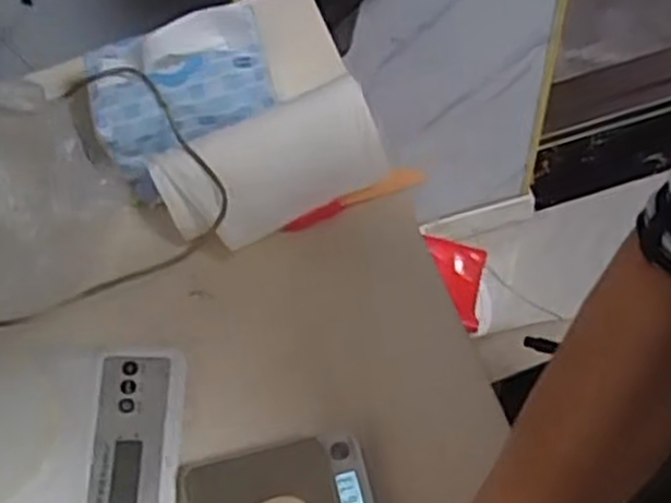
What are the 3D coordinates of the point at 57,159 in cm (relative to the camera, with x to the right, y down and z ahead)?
(-20.6, -6.3, 65.4)

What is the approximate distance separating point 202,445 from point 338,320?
0.147 meters

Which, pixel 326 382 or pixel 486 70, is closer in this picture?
pixel 326 382

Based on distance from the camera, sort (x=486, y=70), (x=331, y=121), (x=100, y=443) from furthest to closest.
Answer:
(x=486, y=70) → (x=331, y=121) → (x=100, y=443)

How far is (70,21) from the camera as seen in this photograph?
3.085ft

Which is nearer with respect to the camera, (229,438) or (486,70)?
(229,438)

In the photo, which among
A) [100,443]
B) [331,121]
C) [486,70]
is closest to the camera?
[100,443]

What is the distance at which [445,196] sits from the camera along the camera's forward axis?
150.8 centimetres

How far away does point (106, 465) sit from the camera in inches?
23.35

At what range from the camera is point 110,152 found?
27.42 inches

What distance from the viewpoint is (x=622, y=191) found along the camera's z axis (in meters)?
1.643

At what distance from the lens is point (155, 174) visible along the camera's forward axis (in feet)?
2.147

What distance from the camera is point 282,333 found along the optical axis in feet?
2.174

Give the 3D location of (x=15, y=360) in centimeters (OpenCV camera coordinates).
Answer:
(-24.4, 8.7, 64.8)

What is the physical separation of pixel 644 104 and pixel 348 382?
135.1 centimetres

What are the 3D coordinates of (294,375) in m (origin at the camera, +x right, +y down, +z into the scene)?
(-0.032, 0.100, 0.648)

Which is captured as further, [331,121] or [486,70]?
[486,70]

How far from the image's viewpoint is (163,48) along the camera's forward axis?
2.264 ft

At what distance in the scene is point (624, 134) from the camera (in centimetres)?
173.1

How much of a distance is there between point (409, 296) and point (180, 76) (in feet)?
0.808

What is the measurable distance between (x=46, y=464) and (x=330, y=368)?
22.0cm

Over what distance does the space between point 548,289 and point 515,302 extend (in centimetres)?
7.5

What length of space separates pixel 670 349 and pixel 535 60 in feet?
3.335
